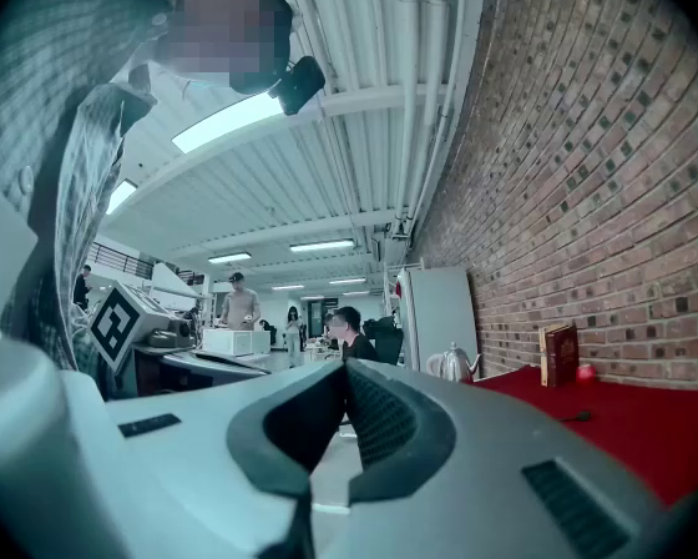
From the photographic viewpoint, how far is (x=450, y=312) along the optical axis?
1380 millimetres

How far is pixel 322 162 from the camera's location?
6.443 feet

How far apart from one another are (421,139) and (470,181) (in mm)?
602

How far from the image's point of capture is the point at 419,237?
3.076 m

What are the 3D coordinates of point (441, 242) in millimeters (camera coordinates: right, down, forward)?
(1091, -423, 2056)

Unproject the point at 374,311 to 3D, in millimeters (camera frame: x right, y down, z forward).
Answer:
(618, 772, 4507)

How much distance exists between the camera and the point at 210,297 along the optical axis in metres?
4.536

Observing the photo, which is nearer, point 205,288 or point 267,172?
point 267,172

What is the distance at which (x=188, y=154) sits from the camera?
136.7cm

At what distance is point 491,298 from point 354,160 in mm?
1966

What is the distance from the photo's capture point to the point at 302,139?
1.623 m

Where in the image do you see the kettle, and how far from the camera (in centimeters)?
(453,361), 73.3 centimeters

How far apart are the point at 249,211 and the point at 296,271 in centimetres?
193.5

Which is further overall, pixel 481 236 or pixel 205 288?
pixel 205 288

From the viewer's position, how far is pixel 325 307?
15.400 ft

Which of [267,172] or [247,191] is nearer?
[267,172]

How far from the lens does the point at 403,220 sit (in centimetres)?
260.9

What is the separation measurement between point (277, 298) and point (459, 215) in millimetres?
4747
